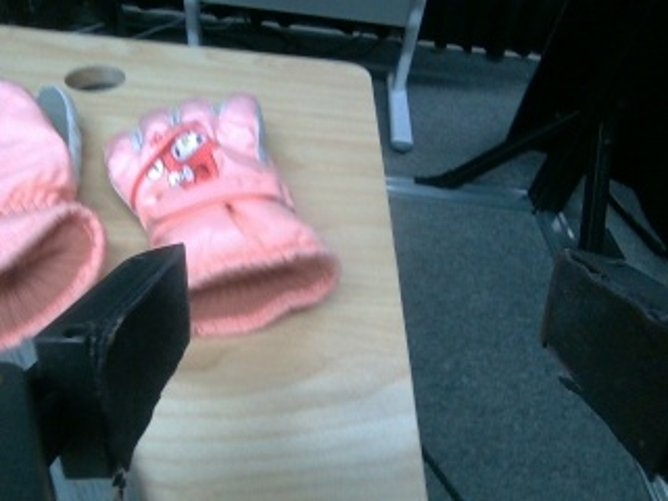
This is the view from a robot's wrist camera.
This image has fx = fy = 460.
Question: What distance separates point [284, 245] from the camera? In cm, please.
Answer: Roughly 20.3 cm

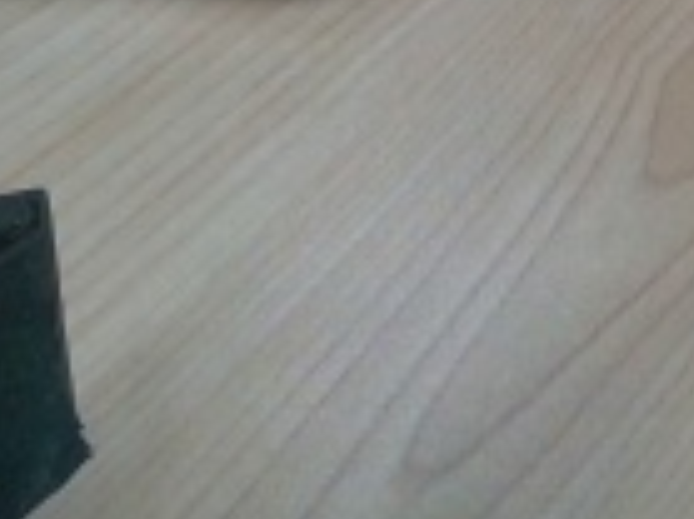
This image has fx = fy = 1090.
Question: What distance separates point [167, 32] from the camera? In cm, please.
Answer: Roughly 19.0 cm

